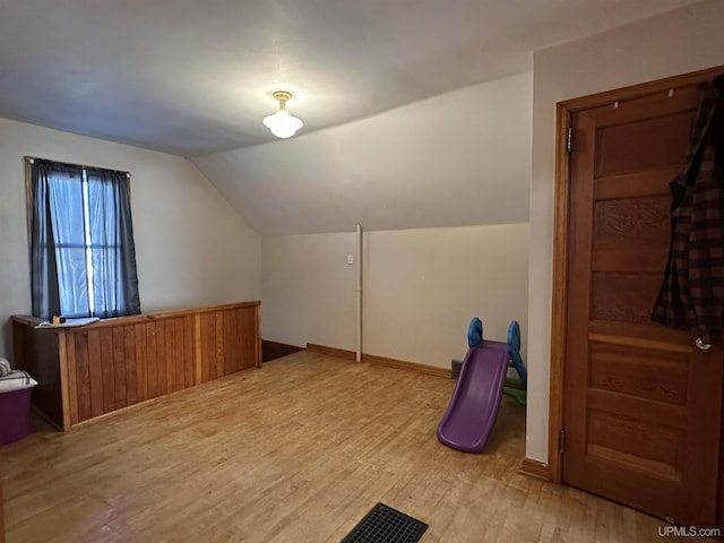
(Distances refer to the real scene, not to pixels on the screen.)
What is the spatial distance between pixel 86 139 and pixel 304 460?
3.72 metres

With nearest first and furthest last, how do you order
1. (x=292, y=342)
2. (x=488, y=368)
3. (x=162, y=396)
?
(x=488, y=368) < (x=162, y=396) < (x=292, y=342)

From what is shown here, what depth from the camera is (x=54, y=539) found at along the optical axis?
1.75 meters

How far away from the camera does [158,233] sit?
4.36 meters

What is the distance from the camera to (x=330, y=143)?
3625mm

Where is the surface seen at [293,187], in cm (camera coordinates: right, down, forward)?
(-82, -101, 442)

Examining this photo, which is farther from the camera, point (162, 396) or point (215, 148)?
point (215, 148)

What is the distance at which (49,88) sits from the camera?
258 centimetres

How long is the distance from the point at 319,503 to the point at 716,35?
2.99 m

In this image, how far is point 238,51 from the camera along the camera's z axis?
2.10m

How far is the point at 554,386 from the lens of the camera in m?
2.12

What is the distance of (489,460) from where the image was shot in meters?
2.43

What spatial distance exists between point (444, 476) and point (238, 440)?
4.85ft

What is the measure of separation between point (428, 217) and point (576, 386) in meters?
2.37

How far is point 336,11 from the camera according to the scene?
69.2 inches

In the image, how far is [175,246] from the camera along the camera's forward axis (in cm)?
455

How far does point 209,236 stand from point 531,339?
4207mm

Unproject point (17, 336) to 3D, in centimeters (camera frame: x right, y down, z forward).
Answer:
(-308, 58, 328)

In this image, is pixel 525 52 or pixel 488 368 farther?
pixel 488 368

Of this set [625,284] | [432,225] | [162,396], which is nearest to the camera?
[625,284]

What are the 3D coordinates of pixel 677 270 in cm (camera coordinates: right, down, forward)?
(146, 0, 170)

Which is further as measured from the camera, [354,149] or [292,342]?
[292,342]

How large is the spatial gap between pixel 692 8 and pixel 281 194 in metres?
3.88
